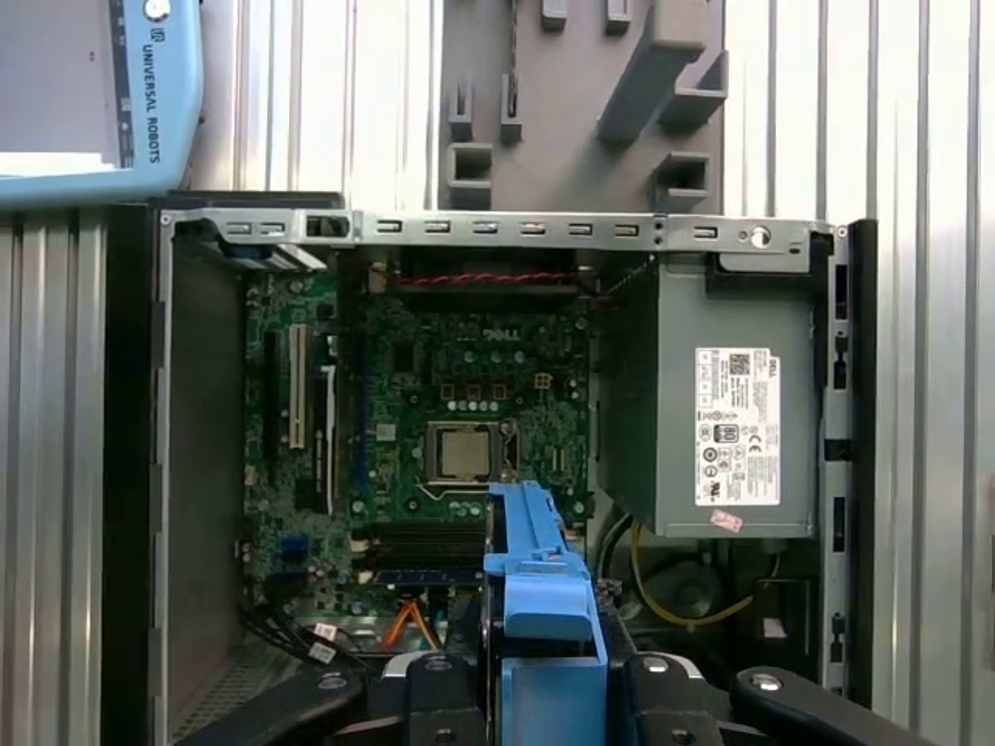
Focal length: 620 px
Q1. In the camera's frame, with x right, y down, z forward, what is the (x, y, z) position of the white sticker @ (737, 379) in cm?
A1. 11.8, 0.0, 30.2

